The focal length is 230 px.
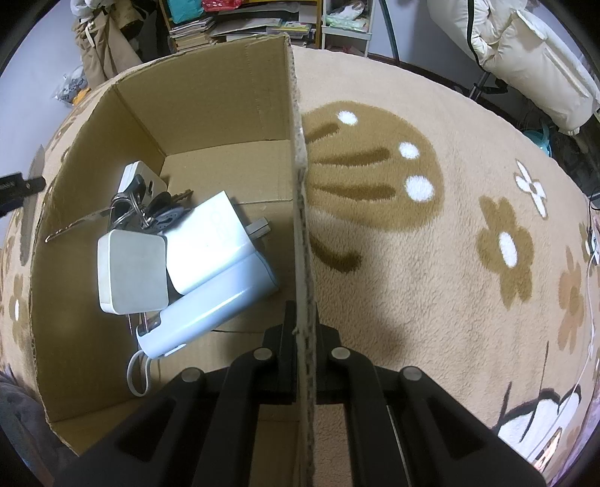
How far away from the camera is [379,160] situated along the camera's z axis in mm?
192

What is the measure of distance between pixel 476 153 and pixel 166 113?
334 mm

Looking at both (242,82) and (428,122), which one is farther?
(428,122)

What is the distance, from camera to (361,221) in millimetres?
174

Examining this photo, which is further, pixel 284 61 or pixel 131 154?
pixel 131 154

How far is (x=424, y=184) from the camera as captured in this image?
183mm

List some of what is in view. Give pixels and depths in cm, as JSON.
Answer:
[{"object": "box", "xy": [210, 109], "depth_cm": 15.5}, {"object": "pale blue power bank", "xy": [214, 304], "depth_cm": 13.3}]

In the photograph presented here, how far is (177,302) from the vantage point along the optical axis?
134mm

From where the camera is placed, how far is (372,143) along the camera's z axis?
0.20 m

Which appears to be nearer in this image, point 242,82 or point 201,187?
point 242,82

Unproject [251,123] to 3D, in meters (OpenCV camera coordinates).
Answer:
(-0.041, -0.110, 0.178)

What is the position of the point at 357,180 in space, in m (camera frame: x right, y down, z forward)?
(0.050, -0.058, 0.185)

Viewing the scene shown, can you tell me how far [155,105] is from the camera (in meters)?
0.14

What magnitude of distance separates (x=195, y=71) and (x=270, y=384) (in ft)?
0.62

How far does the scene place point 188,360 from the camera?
0.469 ft

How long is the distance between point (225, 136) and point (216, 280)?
0.444 feet

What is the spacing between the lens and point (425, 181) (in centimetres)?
18.4

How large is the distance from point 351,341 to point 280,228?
9.6cm
